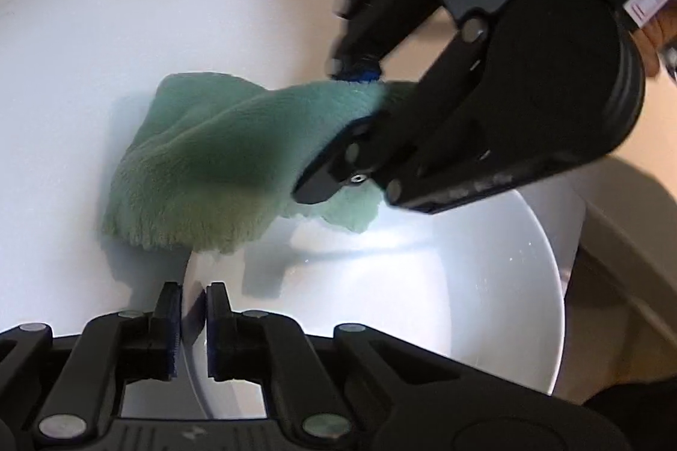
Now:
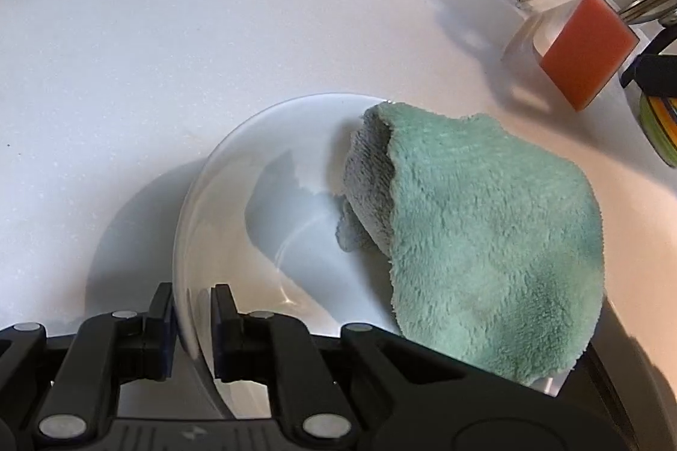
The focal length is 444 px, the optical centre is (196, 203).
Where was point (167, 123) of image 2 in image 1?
[77, 221]
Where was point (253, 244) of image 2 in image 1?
hidden
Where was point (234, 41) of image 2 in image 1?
[116, 95]
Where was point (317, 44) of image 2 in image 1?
[200, 57]
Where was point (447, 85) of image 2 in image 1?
hidden
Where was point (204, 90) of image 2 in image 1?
[101, 167]
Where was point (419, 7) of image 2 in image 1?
out of view
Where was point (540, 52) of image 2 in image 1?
out of view
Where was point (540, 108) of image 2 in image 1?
hidden
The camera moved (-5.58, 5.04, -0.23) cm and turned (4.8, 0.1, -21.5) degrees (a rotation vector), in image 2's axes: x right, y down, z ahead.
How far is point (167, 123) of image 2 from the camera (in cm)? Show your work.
Match in image 1: (77, 221)
Lens distortion: small
Without the rotation = (77, 221) rotated by (-4.8, -0.1, 21.5) degrees = (71, 212)
Disparity in x = 71 − 167 = -96 px
Pixels from centre = 71 − 196 = -125 px
Depth = (focal length × move right − pixels from centre × move ahead) ÷ disparity = (444 × (-5.58) − (-125) × (-0.23)) ÷ (-96) = (-2477.52 − 28.75) ÷ (-96) = -2506.27 ÷ (-96) = 26.1 cm
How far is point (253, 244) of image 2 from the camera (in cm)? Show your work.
Match in image 1: hidden, so can't triangulate
Depth ≈ 19.6 cm
